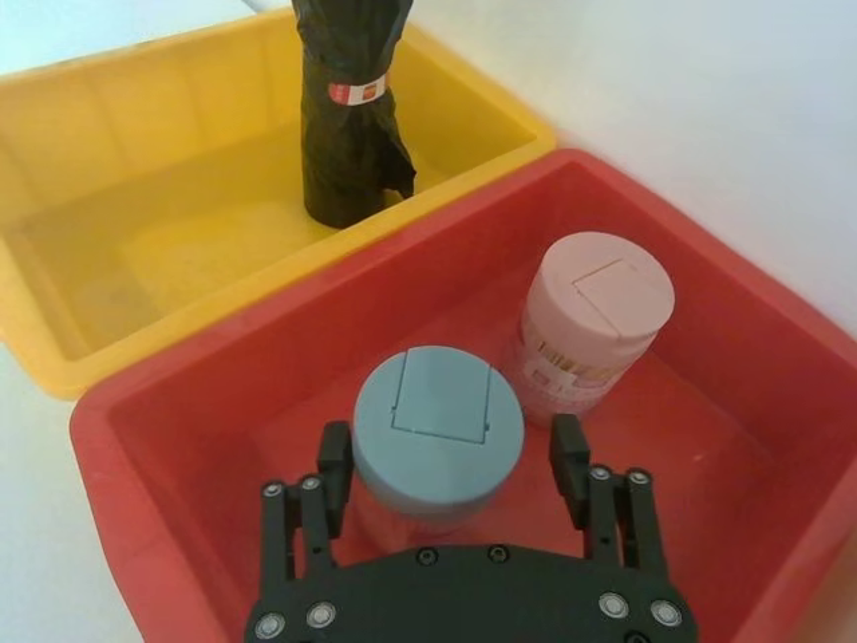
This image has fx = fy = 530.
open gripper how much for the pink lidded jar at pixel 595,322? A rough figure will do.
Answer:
5 cm
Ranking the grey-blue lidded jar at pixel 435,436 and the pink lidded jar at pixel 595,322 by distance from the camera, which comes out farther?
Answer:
the pink lidded jar
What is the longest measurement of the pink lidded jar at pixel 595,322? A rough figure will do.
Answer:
8 cm
